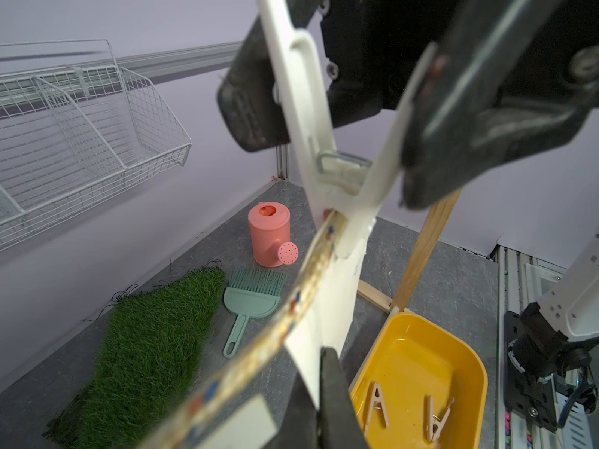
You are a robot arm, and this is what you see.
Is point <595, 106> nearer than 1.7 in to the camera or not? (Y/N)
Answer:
N
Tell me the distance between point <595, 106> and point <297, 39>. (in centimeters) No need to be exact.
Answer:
8
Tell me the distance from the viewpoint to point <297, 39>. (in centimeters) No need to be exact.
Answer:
6
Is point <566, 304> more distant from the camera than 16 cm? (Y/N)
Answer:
Y
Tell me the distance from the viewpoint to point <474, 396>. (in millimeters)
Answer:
372
